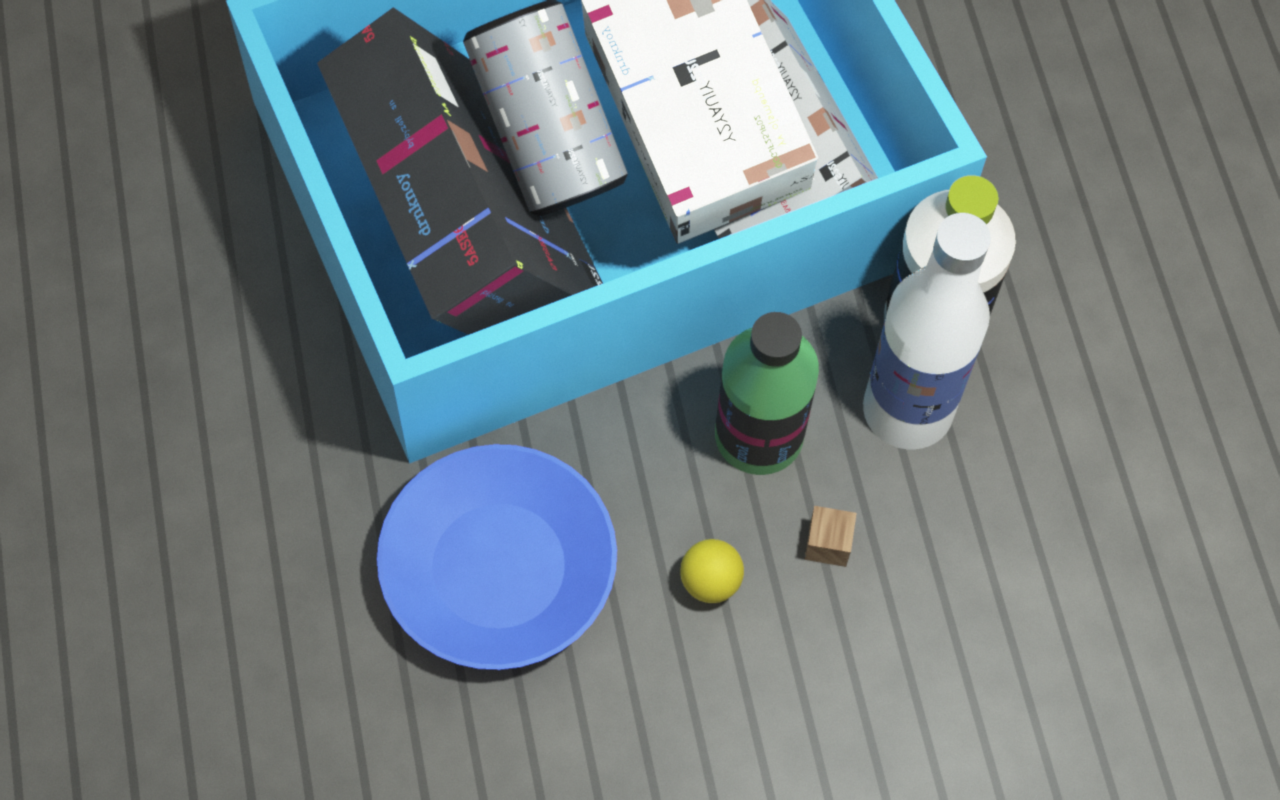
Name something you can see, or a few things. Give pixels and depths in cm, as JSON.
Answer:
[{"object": "box", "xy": [449, 179], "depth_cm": 127.7}, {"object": "plate", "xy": [497, 556], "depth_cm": 133.5}]

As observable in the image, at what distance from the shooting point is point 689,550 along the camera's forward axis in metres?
1.313

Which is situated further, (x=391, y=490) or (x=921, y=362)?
(x=391, y=490)

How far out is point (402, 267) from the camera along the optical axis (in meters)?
1.422

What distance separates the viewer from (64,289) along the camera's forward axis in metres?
1.413

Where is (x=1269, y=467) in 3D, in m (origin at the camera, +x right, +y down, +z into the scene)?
(0.411, 0.044, 1.375)

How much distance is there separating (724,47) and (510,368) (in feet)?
0.782

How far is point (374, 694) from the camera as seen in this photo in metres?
1.300

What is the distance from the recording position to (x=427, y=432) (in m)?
1.335

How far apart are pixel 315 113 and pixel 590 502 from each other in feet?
1.170

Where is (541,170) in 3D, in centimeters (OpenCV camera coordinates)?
(-6.0, -14.1, 129.5)

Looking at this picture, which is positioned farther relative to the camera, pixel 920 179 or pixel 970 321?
pixel 920 179

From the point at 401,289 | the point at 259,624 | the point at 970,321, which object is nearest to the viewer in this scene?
the point at 970,321

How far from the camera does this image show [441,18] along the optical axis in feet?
4.801

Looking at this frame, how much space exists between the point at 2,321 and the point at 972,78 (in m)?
0.690

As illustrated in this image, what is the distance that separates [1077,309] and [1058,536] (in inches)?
6.53

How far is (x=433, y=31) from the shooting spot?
1473 mm

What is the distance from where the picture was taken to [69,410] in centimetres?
137.6
